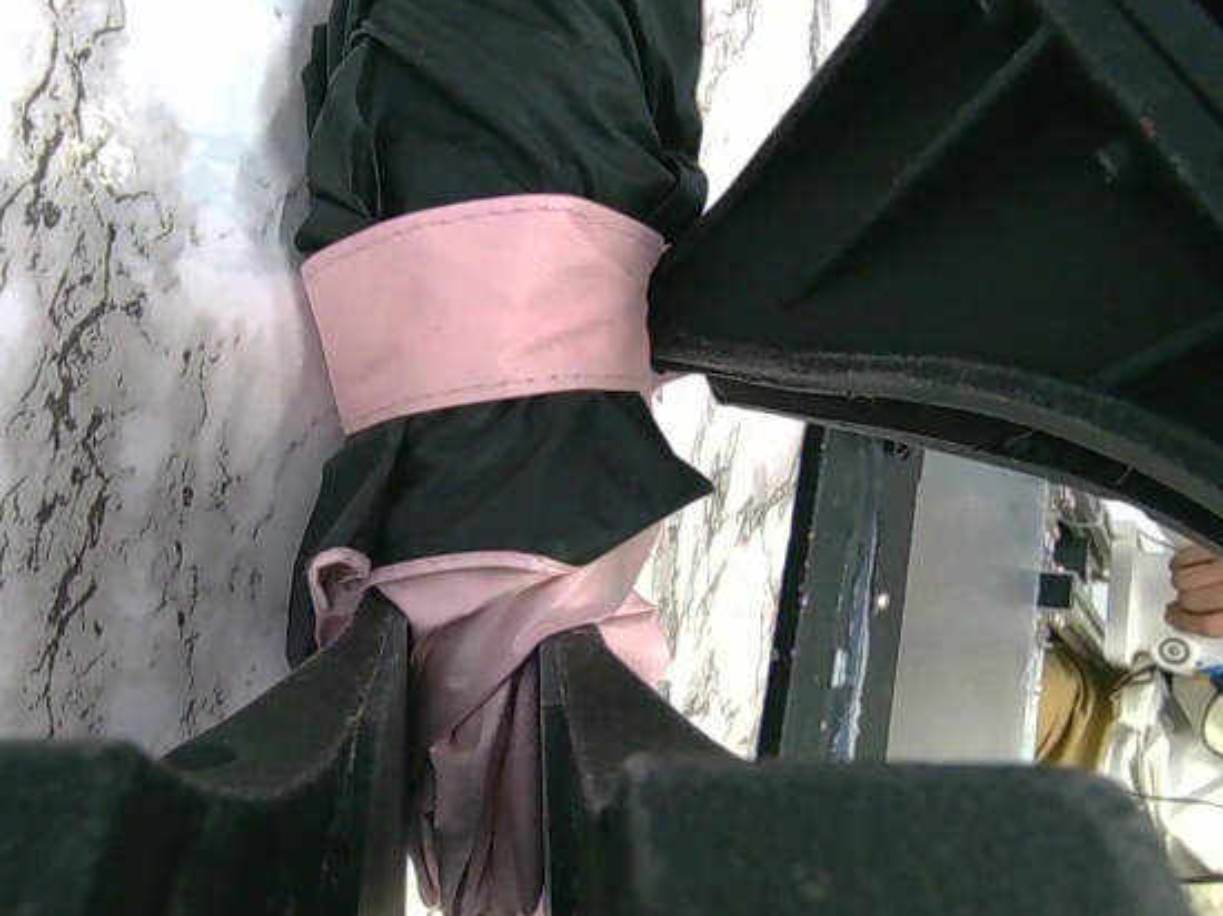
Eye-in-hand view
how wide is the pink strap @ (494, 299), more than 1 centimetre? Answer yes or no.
Yes
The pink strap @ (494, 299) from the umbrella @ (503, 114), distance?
2.9 centimetres
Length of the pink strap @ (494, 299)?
5.4 centimetres
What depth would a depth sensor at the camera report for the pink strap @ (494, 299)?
13.1 centimetres
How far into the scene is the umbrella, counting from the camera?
13.2 centimetres
